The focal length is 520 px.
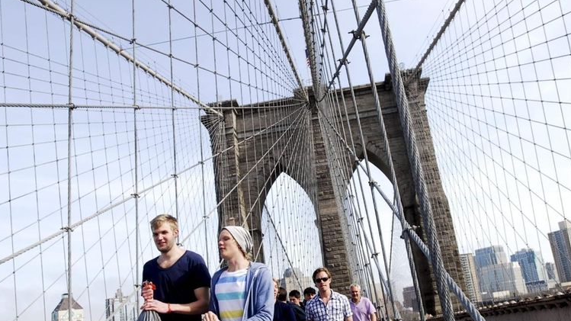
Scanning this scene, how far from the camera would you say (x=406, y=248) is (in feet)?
7.82

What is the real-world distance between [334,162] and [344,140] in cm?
422

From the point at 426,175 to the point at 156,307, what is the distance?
13.4m

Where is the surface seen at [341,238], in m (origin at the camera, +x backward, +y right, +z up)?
(-13.48, 1.46, -2.01)

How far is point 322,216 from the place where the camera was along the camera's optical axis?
13.7 meters

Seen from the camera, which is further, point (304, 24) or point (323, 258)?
point (323, 258)

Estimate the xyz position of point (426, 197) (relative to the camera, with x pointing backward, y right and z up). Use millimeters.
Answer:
(-1662, 451, -117)

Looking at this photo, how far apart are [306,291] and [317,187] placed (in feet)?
33.6

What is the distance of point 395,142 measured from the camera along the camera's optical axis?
14.7 metres

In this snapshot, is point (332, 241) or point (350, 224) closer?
point (350, 224)

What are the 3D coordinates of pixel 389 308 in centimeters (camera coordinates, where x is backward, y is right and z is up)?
(-1788, 357, -508)

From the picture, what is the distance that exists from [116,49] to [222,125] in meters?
3.44

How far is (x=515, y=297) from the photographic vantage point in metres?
9.50

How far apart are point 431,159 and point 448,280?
13.0 metres

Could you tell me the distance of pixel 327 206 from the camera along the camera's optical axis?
13.9 m

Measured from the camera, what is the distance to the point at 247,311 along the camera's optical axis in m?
1.49

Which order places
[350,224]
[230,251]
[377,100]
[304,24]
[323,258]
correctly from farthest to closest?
[323,258]
[304,24]
[350,224]
[377,100]
[230,251]

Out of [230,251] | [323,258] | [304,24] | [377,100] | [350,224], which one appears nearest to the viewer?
[230,251]

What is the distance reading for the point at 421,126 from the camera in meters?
14.4

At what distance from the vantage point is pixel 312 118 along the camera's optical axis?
47.1 ft

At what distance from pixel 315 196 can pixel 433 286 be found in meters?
3.85

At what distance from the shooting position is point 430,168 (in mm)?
14438

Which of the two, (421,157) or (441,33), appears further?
(421,157)
